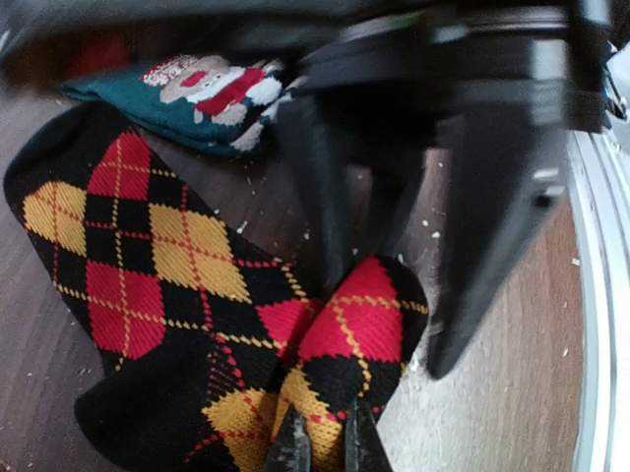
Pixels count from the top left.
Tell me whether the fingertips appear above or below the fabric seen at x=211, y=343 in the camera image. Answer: below
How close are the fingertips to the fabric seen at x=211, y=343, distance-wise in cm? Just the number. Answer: 4.6
